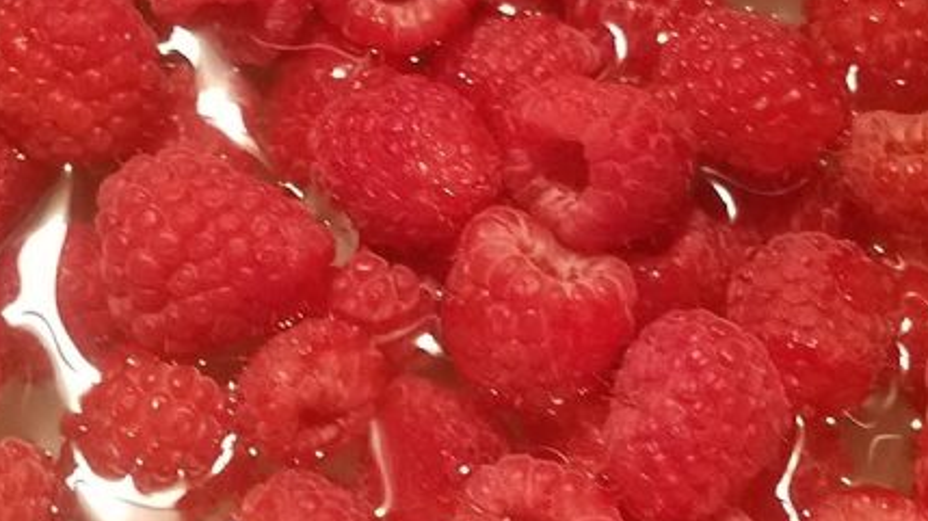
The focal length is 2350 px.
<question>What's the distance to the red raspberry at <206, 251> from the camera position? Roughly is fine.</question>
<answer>approximately 24 centimetres</answer>
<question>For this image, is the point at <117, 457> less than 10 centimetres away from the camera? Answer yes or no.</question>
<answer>no</answer>
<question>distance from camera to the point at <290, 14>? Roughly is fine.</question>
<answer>approximately 26 centimetres</answer>
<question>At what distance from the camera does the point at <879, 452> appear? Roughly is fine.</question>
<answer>approximately 25 centimetres</answer>
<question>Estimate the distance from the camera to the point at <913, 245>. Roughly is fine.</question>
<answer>approximately 26 centimetres</answer>
